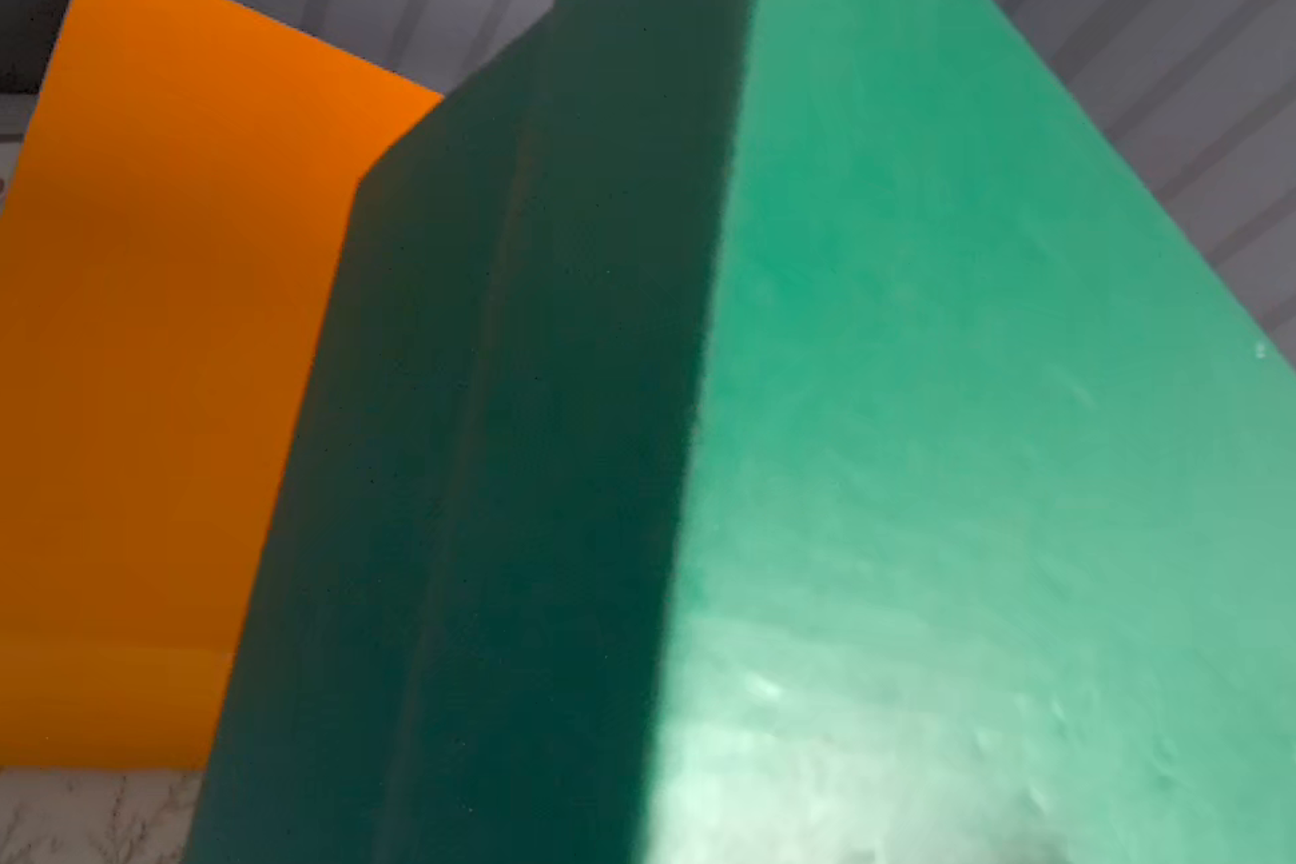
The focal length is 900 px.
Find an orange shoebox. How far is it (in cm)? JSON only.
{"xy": [138, 361], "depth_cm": 26.7}
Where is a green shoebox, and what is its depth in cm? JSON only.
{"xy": [874, 496], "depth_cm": 9.2}
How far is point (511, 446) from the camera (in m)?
0.094
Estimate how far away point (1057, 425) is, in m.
0.121
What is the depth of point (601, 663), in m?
0.076
